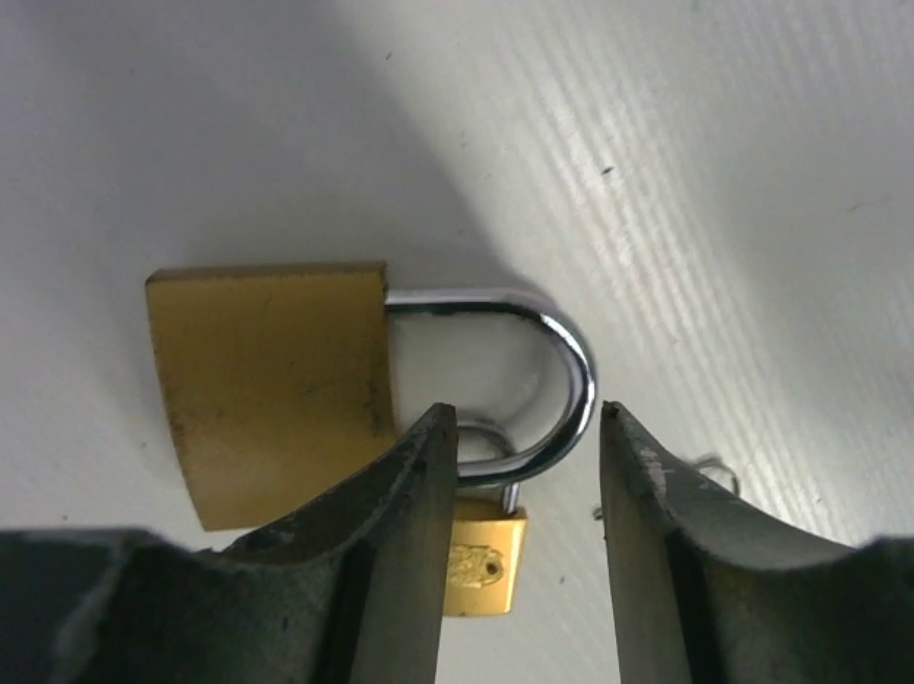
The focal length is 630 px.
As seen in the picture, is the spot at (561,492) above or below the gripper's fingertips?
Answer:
below
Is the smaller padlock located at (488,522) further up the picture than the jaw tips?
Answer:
no
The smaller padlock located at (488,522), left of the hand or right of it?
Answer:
left
